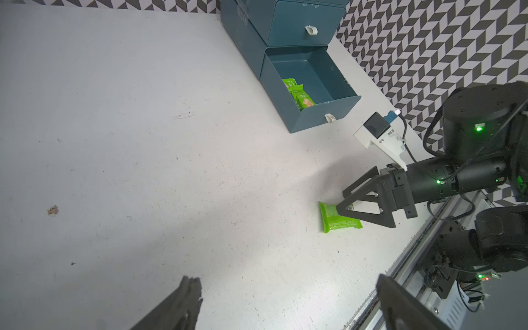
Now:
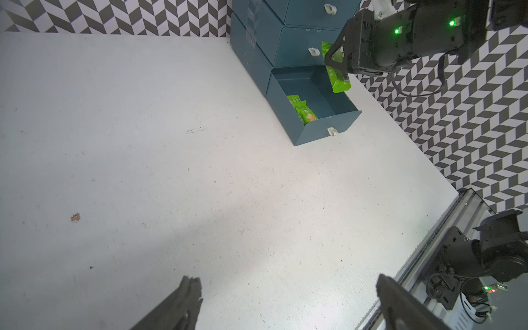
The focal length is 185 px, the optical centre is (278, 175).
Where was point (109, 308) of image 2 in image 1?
[94, 305]
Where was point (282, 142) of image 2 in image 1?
[277, 129]
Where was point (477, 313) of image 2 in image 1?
[469, 301]
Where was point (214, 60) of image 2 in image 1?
[204, 40]
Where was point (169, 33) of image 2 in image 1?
[153, 7]
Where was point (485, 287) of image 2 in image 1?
[479, 275]
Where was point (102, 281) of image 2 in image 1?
[85, 278]
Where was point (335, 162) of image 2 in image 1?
[332, 151]
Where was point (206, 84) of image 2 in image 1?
[195, 66]
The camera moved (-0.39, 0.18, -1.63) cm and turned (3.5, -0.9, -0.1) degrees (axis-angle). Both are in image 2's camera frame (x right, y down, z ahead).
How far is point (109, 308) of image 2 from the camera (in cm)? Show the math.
In image 1: (94, 305)
Lens distortion: small, but non-square pixels can throw off triangulation
Depth by eye ≈ 21.5 cm
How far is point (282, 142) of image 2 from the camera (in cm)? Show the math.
In image 1: (277, 129)
Lens distortion: small
Without the rotation = (277, 129) rotated by (-3.5, 0.9, 0.1) degrees = (280, 141)
Parallax in x = 280 - 282 = -2 px, too small to triangulate
Depth by eye ≈ 42.5 cm
